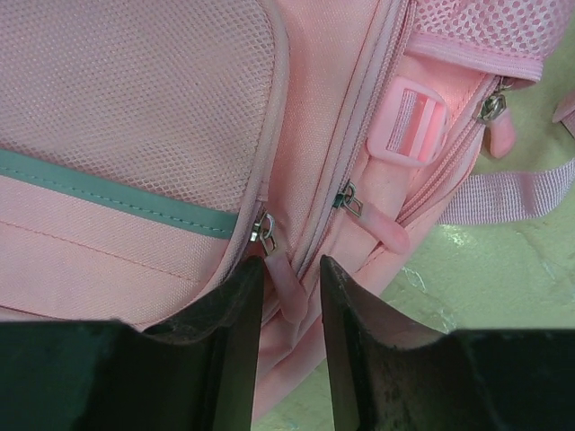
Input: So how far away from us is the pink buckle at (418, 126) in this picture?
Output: approximately 147 millimetres
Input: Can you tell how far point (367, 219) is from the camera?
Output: approximately 149 millimetres
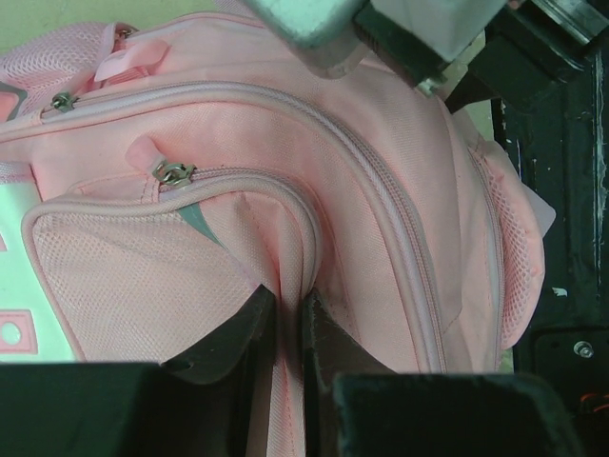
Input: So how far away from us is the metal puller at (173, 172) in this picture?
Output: approximately 135 millimetres
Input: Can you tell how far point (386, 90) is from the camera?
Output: approximately 140 millimetres
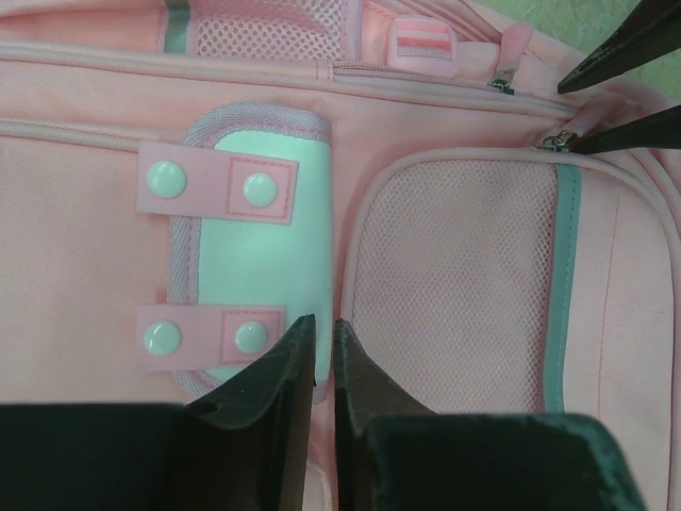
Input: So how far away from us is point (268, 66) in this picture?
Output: approximately 175 millimetres
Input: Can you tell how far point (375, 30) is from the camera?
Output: approximately 202 millimetres
